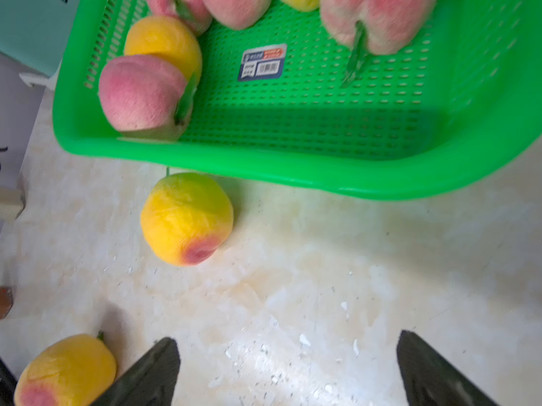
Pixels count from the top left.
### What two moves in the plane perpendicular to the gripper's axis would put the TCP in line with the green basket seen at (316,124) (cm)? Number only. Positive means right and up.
(+2.3, +5.4)

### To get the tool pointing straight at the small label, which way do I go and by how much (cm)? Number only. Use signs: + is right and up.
(-2.9, +10.5)

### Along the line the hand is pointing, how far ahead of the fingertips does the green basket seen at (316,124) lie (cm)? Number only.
17.1

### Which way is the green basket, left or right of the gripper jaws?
right

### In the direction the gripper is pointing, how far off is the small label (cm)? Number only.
23.4

